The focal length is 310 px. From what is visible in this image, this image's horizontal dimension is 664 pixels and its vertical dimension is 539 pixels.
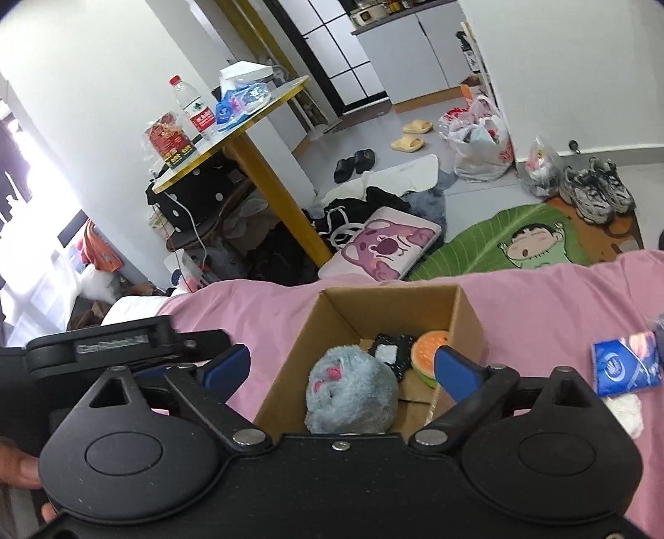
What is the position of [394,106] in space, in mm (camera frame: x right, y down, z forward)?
(418, -1343, 2181)

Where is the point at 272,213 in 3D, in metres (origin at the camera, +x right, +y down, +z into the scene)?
(-0.361, -0.322, 1.565)

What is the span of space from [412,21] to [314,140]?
4.764 feet

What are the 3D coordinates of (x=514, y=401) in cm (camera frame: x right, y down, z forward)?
(5.2, 3.8, 7.7)

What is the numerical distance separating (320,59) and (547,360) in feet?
10.107

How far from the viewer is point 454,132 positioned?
43.69 inches

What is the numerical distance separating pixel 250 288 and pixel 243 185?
0.888 metres

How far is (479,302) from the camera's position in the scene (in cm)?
32.6

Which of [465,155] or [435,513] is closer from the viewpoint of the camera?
[435,513]

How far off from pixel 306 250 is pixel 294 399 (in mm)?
879

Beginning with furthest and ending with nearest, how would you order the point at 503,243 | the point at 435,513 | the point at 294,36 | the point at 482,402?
the point at 294,36
the point at 503,243
the point at 482,402
the point at 435,513

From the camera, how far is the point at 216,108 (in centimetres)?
65.2

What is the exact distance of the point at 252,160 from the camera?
0.879 m

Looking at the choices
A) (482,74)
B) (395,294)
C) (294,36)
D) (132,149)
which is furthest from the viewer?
(294,36)

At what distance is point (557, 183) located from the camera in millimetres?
885

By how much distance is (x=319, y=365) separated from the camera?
29.6cm

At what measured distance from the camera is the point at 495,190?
111.4 centimetres

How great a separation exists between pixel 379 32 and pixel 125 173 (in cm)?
189.7

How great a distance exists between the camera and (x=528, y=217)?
0.938 metres

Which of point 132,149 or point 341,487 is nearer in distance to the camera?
point 341,487

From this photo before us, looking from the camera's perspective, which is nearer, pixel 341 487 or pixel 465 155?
pixel 341 487

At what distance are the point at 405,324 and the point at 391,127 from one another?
82.14 inches

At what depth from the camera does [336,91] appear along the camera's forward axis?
2.662 meters
